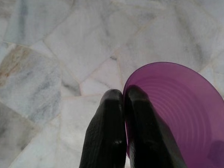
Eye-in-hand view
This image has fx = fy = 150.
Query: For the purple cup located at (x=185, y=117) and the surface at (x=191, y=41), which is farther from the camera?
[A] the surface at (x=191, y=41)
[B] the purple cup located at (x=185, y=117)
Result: [A] the surface at (x=191, y=41)
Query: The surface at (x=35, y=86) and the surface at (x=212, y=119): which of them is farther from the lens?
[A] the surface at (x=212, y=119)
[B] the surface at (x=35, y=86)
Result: [B] the surface at (x=35, y=86)
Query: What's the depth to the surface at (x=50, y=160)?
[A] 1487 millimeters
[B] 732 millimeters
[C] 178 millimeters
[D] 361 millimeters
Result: [B] 732 millimeters
